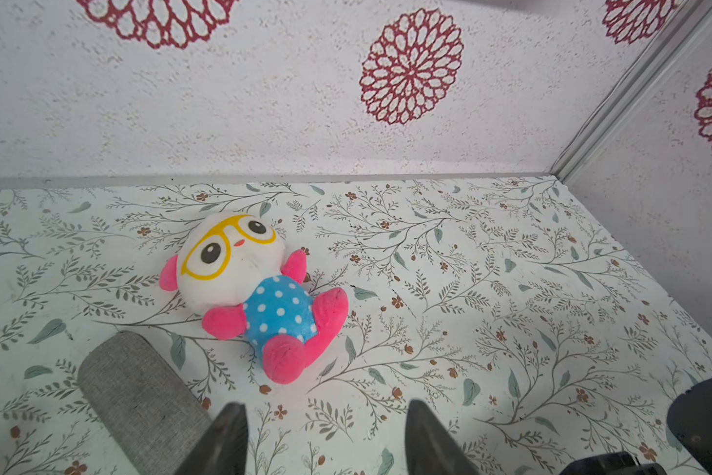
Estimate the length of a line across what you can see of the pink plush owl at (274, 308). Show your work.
Actual size ≈ 18.2 cm
Opposite edges: (187, 237), (325, 349)
Size in the image = √((325 − 187)² + (349 − 237)²) = 178 px
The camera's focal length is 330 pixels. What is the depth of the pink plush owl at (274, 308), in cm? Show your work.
Distance = focal length × actual size / size in the image = 330 × 18.2 / 178 = 33.7 cm
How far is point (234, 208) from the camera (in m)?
0.479
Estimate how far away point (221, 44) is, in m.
0.406
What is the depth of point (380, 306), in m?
0.419
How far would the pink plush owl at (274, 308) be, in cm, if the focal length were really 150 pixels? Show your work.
Distance = focal length × actual size / size in the image = 150 × 18.2 / 178 = 15.3 cm
